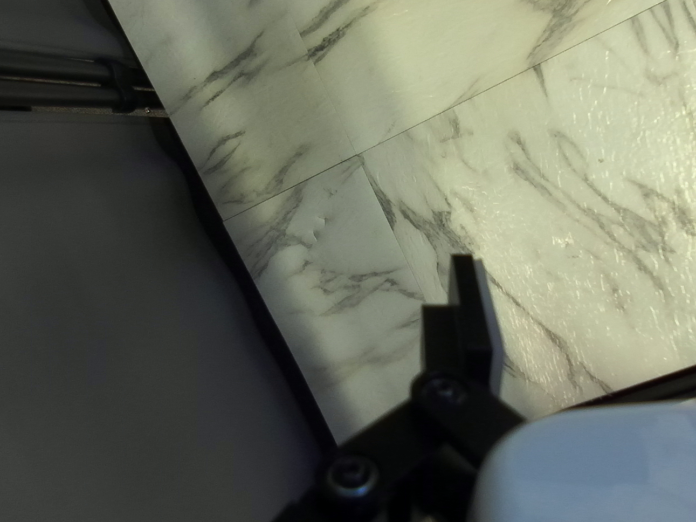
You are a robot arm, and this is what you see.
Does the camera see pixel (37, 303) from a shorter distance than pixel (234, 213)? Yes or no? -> Yes
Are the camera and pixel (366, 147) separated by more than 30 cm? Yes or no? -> Yes
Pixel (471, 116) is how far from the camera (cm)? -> About 52.5 cm
